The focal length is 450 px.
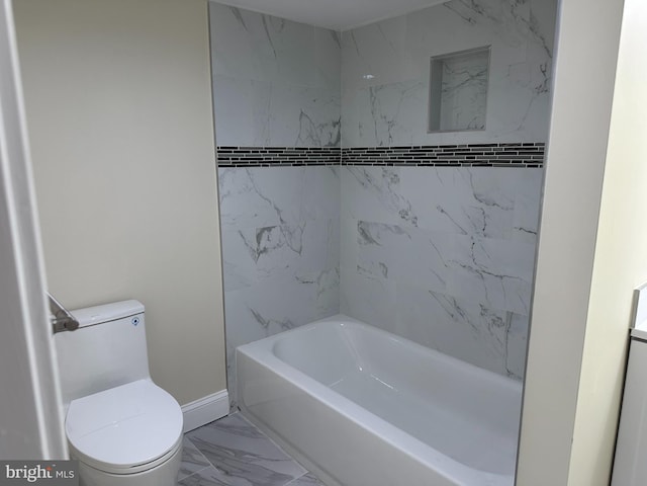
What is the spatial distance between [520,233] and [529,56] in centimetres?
82

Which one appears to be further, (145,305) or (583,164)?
(145,305)

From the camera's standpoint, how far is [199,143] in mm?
2424

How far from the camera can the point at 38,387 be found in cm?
39

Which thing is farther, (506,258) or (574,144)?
(506,258)

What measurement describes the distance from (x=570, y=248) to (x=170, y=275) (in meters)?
1.96

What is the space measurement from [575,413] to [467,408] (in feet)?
4.65

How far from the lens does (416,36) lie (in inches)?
99.1

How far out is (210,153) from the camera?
2473 millimetres

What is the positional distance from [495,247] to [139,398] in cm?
186

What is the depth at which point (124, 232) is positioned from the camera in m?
2.24

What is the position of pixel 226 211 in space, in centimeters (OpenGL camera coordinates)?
(-55, 18, -258)

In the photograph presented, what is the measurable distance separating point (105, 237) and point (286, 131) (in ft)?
3.93

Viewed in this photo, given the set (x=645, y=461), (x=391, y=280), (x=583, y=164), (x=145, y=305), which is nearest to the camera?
(x=583, y=164)

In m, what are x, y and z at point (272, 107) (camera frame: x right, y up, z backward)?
(-0.30, 0.80, -2.68)

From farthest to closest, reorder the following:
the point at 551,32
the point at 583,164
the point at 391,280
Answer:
1. the point at 391,280
2. the point at 551,32
3. the point at 583,164

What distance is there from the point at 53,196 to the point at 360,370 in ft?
6.65

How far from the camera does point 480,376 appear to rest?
7.98ft

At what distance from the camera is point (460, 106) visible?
2492 mm

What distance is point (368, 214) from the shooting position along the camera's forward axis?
9.71ft

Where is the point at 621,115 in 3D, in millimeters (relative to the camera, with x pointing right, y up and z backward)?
(681, 290, -1038)

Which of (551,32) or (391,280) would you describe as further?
(391,280)

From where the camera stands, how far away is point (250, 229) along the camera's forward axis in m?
2.69
